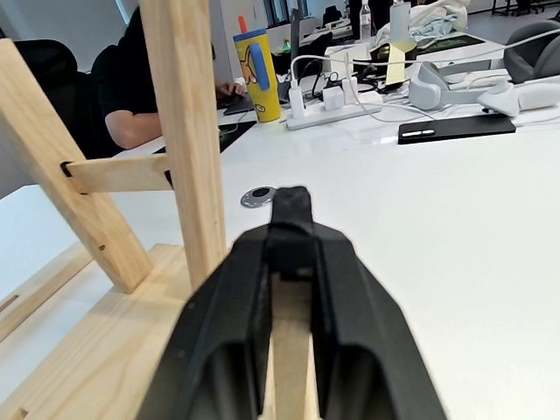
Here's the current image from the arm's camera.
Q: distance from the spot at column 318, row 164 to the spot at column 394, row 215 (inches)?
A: It comes to 7.3 inches.
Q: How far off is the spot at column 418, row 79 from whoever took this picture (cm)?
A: About 54.9 centimeters.
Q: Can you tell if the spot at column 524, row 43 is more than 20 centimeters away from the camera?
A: Yes
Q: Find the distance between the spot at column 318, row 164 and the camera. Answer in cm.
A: 44.3 centimeters, roughly.
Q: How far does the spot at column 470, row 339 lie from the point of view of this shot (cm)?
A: 17.5 centimeters.
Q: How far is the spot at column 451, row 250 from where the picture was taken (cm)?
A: The camera is 23.8 centimeters from the spot at column 451, row 250.
